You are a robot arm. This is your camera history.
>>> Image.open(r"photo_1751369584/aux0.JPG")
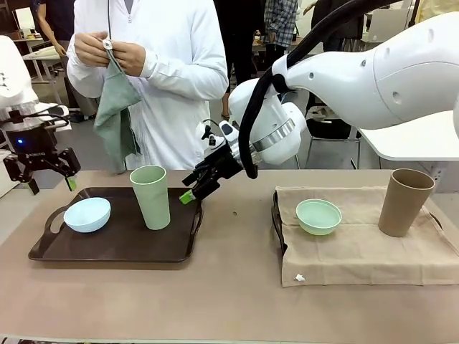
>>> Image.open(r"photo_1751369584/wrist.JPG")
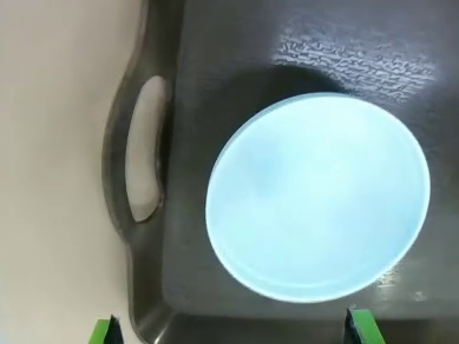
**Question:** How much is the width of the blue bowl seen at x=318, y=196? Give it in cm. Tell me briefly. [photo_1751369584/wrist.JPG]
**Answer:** Something like 11.4 cm.

